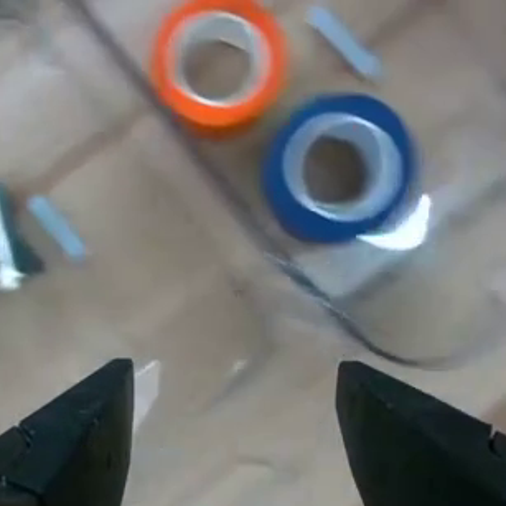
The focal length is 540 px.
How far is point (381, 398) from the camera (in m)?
0.087
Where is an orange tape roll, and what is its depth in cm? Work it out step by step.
Position in the image: (196, 27)
Endpoints: (152, 67), (285, 67)
Size in the image = 285 - 152 = 133 px
Actual size ~ 6.1 cm
Depth = focal length * actual size / size in the image = 540 * 6.1 / 133 = 24.8 cm
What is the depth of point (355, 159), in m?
0.266
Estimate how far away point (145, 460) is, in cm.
27.6
